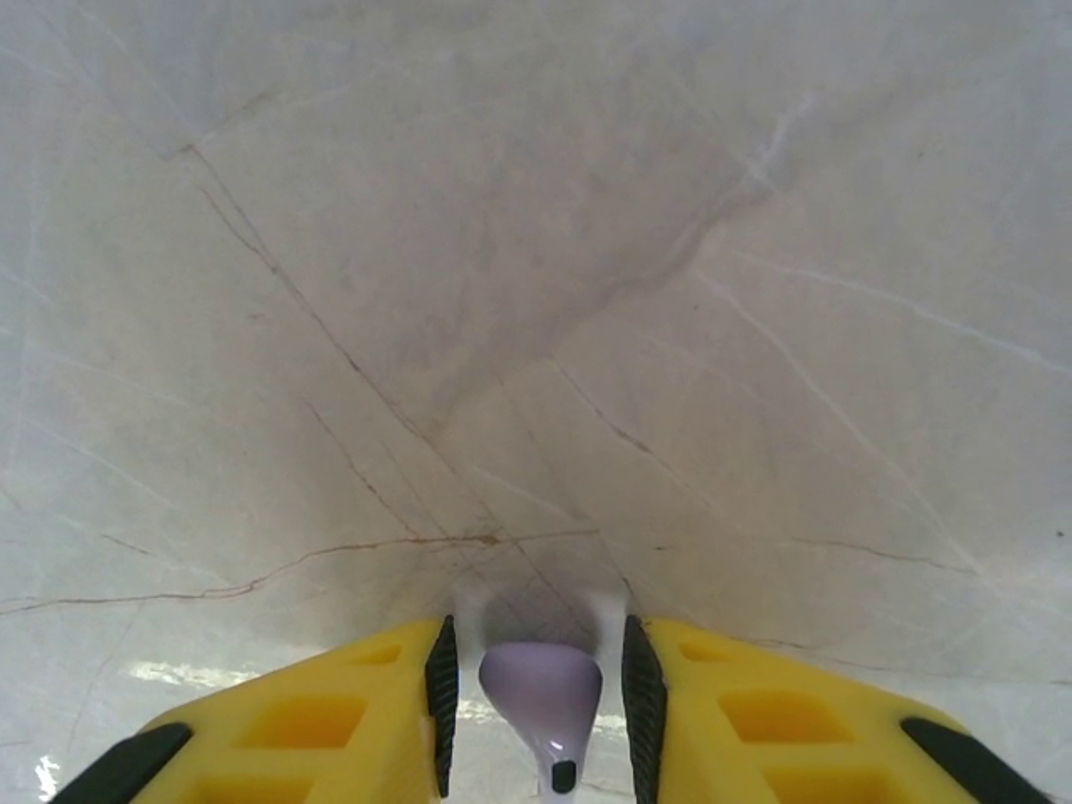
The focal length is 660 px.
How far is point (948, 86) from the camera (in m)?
0.064
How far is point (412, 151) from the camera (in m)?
0.070
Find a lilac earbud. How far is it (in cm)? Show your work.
Location: (545, 685)
Edges: (518, 731), (600, 688)
Span in pixels = sqrt((600 - 518)^2 + (731 - 688)^2) = 93 px
Actual span ≈ 1.2 cm
Distance = focal length * actual span / span in pixels = 660 * 1.2 / 93 = 8.5 cm
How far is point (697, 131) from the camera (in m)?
0.067
